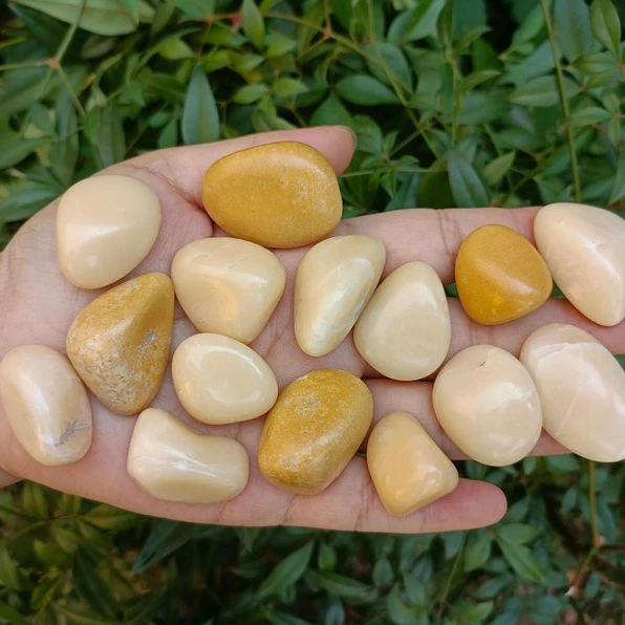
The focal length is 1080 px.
Estimate the distance between the camera and the narrow leaf at pixel x=199, y=111.
By my estimate, the narrow leaf at pixel x=199, y=111 is 31.2 cm from the camera.
Please report the distance between the lens and the smooth polished stone at pixel x=125, y=342.
The distance from the camera to the smooth polished stone at pixel x=125, y=342 comes out to 28.3 cm.
How far does the cream colored stone at pixel x=185, y=461 lie from the point of view of this shot?
The depth at the cream colored stone at pixel x=185, y=461 is 28.1 cm.
Could you work out the distance between the smooth polished stone at pixel x=125, y=342 and the narrow leaf at pixel x=199, y=111?
The Euclidean distance from the smooth polished stone at pixel x=125, y=342 to the narrow leaf at pixel x=199, y=111 measures 7.4 cm.
Estimate depth: point x=329, y=296.
Measured from the camera, point x=329, y=296 is 29.0 cm away.
